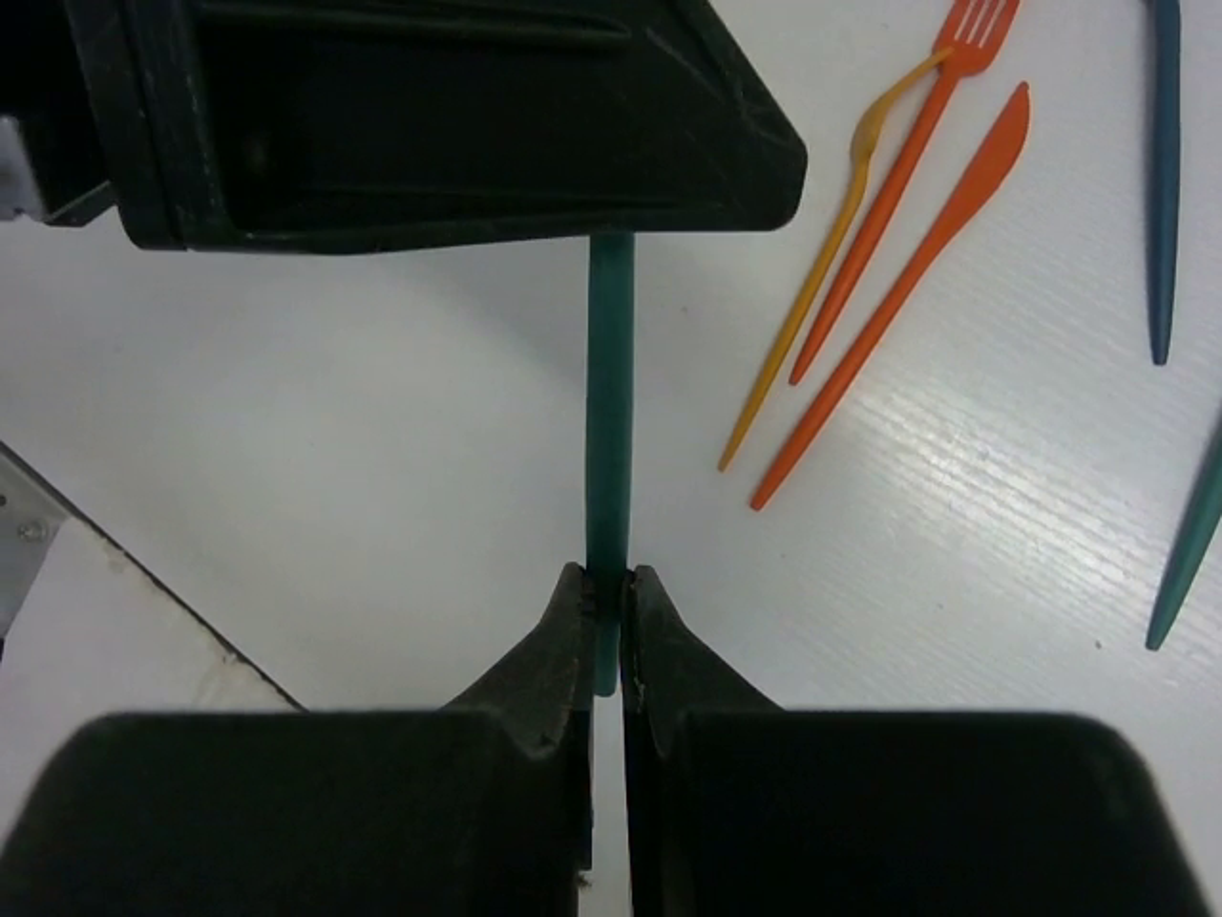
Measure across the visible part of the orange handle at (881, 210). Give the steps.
Real size ≈ 12.7 cm
Opposite edges: (795, 383), (949, 75)
Size in pixels = √((949 - 795)² + (383 - 75)²) = 344 px
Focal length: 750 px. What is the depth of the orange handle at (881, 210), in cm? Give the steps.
Depth = focal length · real size / size in pixels = 750 · 12.7 / 344 = 27.7 cm
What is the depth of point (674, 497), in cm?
31.3
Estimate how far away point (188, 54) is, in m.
0.075
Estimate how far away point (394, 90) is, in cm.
8.3
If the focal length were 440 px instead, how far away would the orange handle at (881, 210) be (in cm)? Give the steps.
Depth = focal length · real size / size in pixels = 440 · 12.7 / 344 = 16.2 cm
